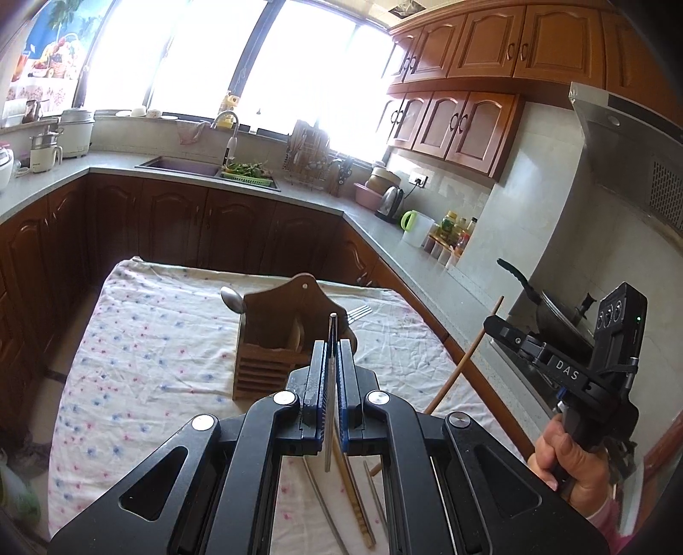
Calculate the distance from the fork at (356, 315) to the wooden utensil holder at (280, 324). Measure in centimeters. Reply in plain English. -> Straight-line distance, the fork at (356, 315) to the wooden utensil holder at (280, 324): 32.1 cm.
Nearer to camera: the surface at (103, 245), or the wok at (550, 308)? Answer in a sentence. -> Looking at the surface at (103, 245) and the wok at (550, 308), the camera sits closer to the wok at (550, 308).
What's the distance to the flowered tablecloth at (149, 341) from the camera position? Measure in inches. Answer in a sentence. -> From the lens, the flowered tablecloth at (149, 341) is about 13.6 in away.
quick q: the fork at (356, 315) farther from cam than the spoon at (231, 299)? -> Yes
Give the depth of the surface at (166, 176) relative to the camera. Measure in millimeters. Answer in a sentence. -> The surface at (166, 176) lies at roughly 1000 mm from the camera.
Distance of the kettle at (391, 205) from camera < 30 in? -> No
